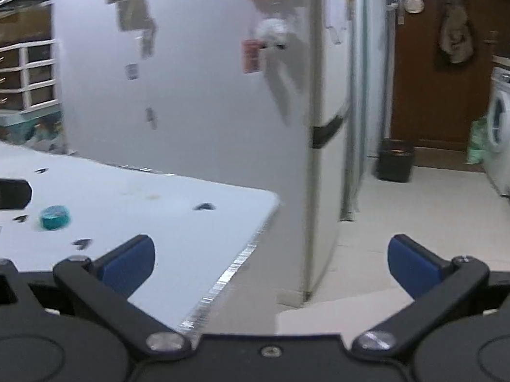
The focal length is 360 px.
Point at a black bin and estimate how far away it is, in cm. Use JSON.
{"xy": [395, 159], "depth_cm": 245.6}
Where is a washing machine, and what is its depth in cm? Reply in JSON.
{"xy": [501, 122], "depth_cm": 218.3}
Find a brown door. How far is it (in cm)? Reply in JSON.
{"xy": [435, 30], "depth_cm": 271.3}
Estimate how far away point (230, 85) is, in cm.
115.0
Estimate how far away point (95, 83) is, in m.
1.351
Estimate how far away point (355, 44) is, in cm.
160.5
